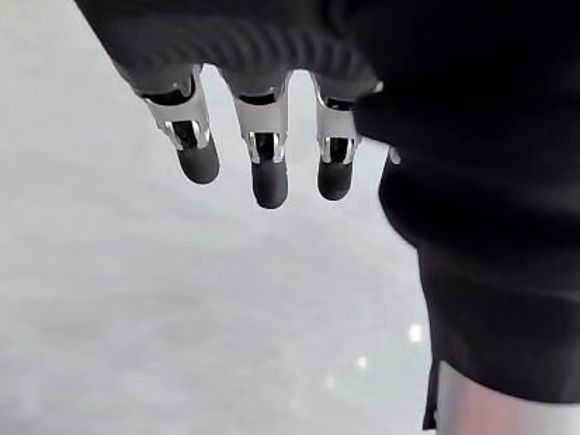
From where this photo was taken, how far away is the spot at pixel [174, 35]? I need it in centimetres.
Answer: 7.9
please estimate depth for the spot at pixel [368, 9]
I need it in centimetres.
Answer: 5.5
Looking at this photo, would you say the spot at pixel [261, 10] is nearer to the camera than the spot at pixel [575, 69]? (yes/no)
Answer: no
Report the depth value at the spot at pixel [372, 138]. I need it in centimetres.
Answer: 6.6
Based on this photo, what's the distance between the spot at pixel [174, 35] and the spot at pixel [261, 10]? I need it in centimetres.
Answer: 1.9
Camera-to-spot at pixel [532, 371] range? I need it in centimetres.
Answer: 5.8
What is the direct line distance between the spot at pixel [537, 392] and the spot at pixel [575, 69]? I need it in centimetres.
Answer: 4.6
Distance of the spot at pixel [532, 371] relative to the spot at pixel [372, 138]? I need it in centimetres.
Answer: 4.3
